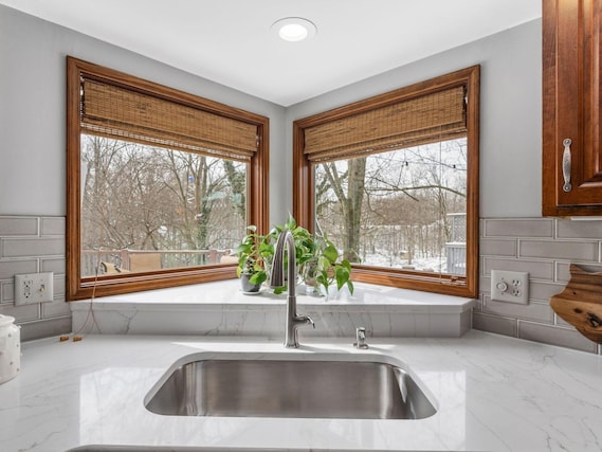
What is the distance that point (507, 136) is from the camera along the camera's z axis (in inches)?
55.3

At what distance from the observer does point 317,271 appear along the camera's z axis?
1563 mm

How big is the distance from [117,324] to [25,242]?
455 millimetres

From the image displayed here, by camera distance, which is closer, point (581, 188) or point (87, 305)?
point (581, 188)

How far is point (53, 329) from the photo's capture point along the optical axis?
51.6 inches

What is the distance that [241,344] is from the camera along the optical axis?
130 centimetres

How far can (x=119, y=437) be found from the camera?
69 cm

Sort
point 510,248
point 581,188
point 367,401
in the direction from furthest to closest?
point 510,248 > point 367,401 > point 581,188

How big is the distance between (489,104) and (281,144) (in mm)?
1167

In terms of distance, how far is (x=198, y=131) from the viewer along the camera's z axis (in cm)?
182

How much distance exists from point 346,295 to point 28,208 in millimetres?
1327

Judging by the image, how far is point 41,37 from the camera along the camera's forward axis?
50.9 inches

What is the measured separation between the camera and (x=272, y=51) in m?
1.54

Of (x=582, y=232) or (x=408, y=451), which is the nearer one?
(x=408, y=451)

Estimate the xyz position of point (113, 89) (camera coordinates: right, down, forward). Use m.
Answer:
(-0.83, -0.60, 1.50)

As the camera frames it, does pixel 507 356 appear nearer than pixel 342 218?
Yes

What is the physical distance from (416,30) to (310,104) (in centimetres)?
80

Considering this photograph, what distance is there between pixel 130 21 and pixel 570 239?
1813mm

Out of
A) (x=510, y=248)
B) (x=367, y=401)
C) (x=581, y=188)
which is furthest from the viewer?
(x=510, y=248)

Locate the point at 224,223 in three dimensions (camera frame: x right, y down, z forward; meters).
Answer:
(-0.45, -0.01, 2.04)

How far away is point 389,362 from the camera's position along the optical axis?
3.83 feet

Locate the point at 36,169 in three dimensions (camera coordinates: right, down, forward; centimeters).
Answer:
(-101, -21, 128)

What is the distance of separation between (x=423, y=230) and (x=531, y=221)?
19.0 inches
